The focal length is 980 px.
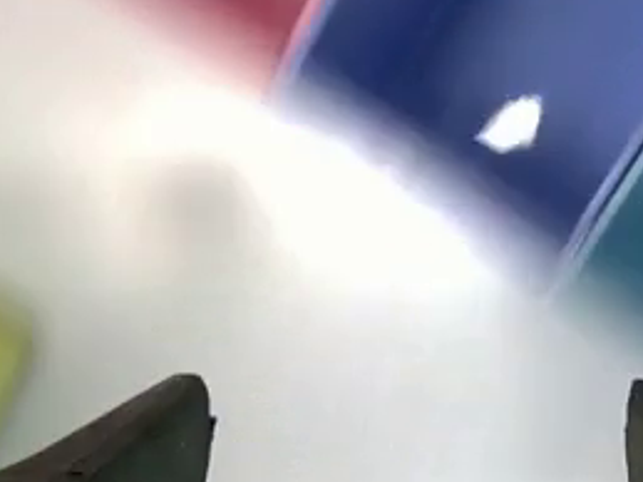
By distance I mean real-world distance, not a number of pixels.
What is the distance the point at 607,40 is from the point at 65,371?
0.199 metres

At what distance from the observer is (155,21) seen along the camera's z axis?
30.3cm

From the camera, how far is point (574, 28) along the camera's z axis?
0.842 feet

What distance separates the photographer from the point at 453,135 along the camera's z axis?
0.272 m

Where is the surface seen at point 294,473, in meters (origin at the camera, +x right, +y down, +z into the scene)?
(-0.008, 0.072, 0.303)

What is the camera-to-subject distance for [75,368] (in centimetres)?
32.6

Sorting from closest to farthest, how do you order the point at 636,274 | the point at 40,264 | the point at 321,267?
the point at 636,274
the point at 321,267
the point at 40,264

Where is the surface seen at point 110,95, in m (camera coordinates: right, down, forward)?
(-0.064, -0.044, 0.311)

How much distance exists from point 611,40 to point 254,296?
0.422ft

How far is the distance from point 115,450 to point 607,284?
0.180m

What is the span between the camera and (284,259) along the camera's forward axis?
0.296 metres

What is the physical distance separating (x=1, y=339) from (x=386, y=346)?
11.8 cm

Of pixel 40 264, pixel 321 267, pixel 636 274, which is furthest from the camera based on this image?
pixel 40 264

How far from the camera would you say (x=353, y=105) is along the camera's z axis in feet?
0.806

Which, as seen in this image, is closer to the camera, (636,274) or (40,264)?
(636,274)

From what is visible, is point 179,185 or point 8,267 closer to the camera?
point 179,185

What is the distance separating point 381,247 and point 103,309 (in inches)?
3.75

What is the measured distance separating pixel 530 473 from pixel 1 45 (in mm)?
210

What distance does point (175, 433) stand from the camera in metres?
0.135

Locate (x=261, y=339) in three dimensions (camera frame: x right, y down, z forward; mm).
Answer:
(-17, 30, 302)

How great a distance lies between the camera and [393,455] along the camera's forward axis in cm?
29.0

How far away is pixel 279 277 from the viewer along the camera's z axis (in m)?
0.298

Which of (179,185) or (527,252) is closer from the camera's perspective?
(527,252)
